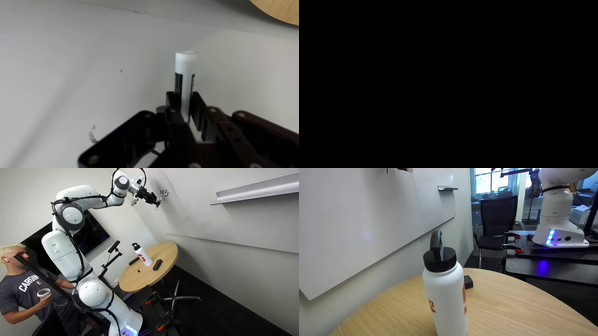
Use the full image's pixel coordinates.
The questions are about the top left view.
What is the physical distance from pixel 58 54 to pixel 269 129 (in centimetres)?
32.0

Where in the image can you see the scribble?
(93,140)

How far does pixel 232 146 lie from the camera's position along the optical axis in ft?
0.275

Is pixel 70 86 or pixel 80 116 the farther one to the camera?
pixel 70 86

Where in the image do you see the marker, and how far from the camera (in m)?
(185, 63), 0.142 m

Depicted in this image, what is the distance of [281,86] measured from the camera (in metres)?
0.315

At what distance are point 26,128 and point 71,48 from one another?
6.67 inches

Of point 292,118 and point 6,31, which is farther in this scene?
point 6,31

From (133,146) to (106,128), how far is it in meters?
0.123

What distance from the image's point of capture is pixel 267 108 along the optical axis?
273 millimetres

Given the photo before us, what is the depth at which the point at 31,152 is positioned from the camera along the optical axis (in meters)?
0.186

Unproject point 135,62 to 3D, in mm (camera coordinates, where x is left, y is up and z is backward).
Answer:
(29, 41, -315)

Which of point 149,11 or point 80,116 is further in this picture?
point 149,11

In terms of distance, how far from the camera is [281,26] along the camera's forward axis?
57.9 centimetres

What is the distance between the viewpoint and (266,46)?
420 millimetres

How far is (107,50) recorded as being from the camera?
1.088 ft

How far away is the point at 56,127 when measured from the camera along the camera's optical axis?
0.208m

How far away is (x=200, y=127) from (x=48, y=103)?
0.665 feet

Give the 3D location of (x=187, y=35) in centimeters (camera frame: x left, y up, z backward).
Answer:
(-9.0, 12.0, -41.8)
